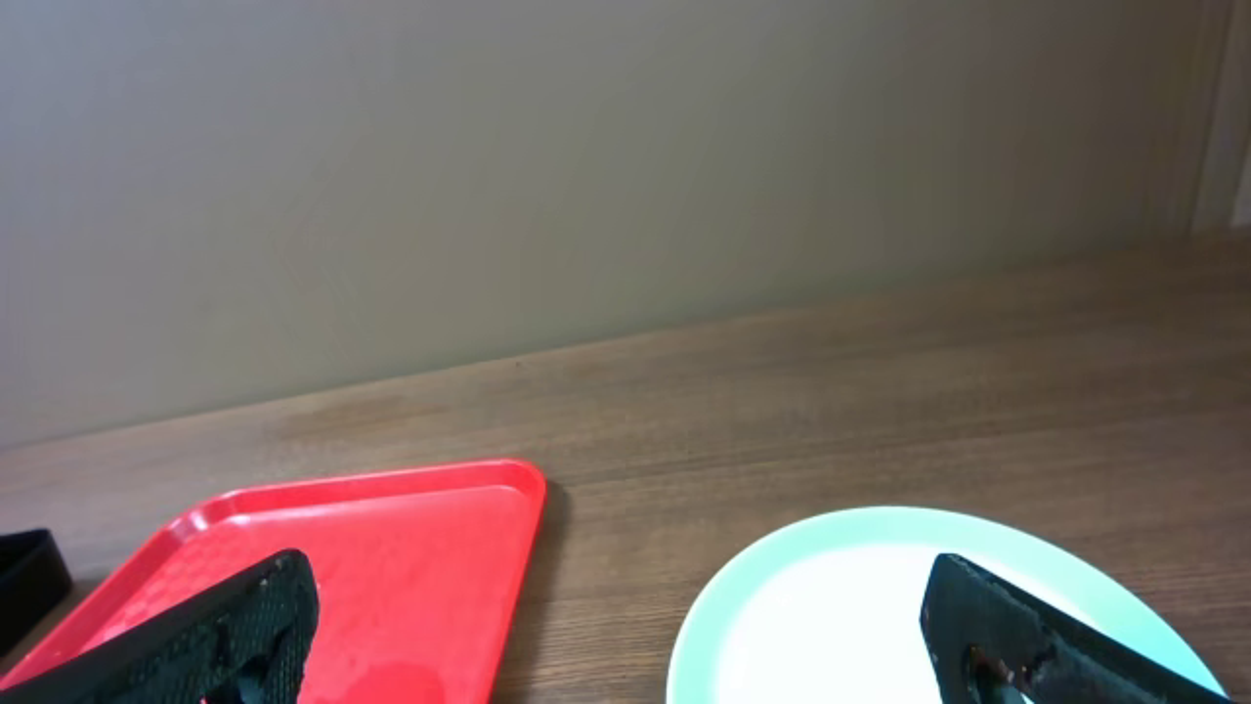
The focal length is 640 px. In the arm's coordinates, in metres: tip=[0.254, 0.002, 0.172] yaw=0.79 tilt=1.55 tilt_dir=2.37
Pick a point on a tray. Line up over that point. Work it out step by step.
Tray: pixel (415, 536)
Where the gripper would land: below the image
Gap right in the image ≈ -0.177 m
Gap up in the image ≈ 0.248 m
Image right, in the arm's axes = (cos(yaw), sin(yaw)) = (cos(0.79), sin(0.79)) = (0.704, 0.710)
Image up, in the arm's axes = (-sin(yaw), cos(yaw)) = (-0.710, 0.704)
Move = gap right * image right + gap up * image up = -0.177 * (0.704, 0.710) + 0.248 * (-0.710, 0.704) = (-0.301, 0.049) m
Goal = tip + move = (0.254, 0.002) + (-0.301, 0.049) = (-0.047, 0.051) m
Length of the move = sqrt((-0.301)^2 + 0.049^2) = 0.305 m
Lined up already (within 0.02 m)? 0.305 >= 0.02, so no
